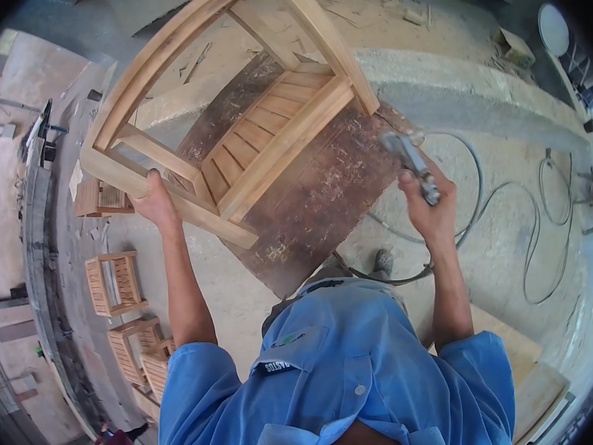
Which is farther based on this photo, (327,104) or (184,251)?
(327,104)

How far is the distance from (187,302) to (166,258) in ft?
0.275

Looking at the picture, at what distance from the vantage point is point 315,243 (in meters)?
0.691

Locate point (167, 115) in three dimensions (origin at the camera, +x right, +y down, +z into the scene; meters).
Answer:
(-0.718, -0.615, 1.032)

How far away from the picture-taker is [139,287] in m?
1.570

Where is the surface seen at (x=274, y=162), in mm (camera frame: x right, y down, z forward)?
(-46, -125, 465)

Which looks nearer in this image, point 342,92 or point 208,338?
point 208,338

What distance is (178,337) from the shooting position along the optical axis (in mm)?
302

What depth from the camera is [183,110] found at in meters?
1.008

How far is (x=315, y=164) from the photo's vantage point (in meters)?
0.694

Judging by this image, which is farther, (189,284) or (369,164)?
(369,164)

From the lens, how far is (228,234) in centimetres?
49.9

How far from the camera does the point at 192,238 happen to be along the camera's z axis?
148.3 cm

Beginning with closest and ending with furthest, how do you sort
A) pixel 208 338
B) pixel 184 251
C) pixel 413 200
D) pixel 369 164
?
pixel 413 200 < pixel 208 338 < pixel 184 251 < pixel 369 164

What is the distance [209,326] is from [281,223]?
0.430 m

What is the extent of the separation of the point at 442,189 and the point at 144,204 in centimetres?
46.2

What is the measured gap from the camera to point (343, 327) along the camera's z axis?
11.93 inches

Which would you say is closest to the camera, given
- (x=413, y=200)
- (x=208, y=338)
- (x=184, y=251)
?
(x=413, y=200)

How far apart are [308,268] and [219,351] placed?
17.24 inches

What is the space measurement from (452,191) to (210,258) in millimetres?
1471

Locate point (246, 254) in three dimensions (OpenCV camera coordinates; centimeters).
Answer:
(-16.5, 10.6, 73.8)

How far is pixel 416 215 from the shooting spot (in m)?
0.252

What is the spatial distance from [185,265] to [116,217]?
6.906ft
